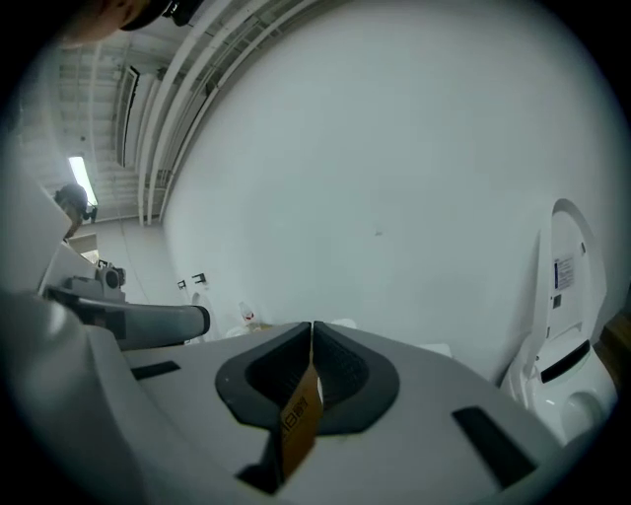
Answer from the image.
- Quick one: depth of pixel [314, 176]? Tell me briefly.
- 0.586 m or so.
- pixel [412, 153] vs pixel [290, 186], which is further away
Answer in a sentence.
- It would be pixel [290, 186].
- What distance separates pixel [184, 250] from the camera? Tell me briefly.
- About 1.650 m.
- Pixel [407, 302] — depth? Tell me briefly.
- Depth: 0.479 m.
- How far is pixel [388, 263] located from pixel [412, 153]? Tell me briefly.
- 0.391 m or so.
